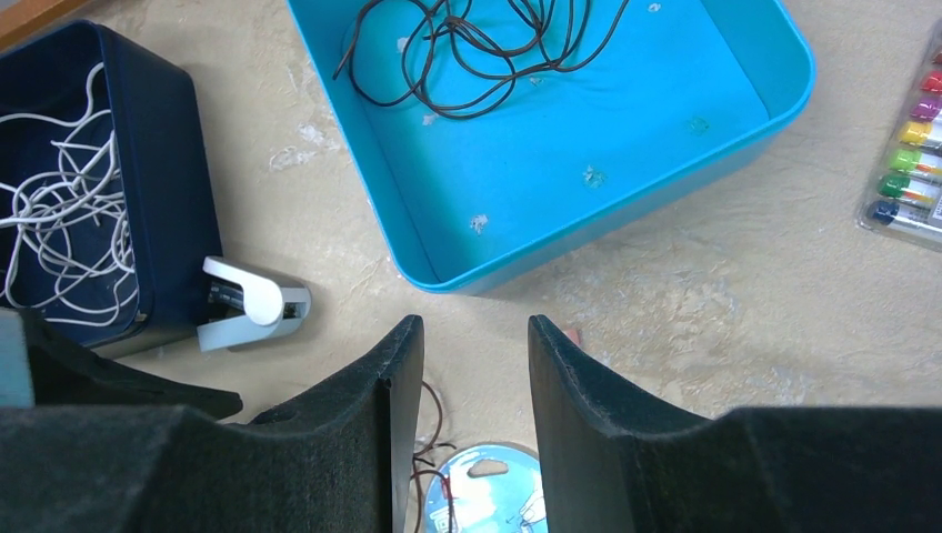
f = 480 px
Right or left: which way to slide the gripper toward the white stapler?
A) right B) left

B

Does the pen @ (904, 219) lie on the left-hand or right-hand side of the gripper?
A) left B) right

B

Sideways move to line up with the light blue tray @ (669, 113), please.
A) 97 mm left B) 97 mm right

B

how much further forward from the jaw tips to the white stapler
A) 33 mm B) 74 mm C) 22 mm D) 49 mm

B

What's the remaining forward stroke to the pen @ (904, 219)?
A) 126 mm B) 65 mm

B

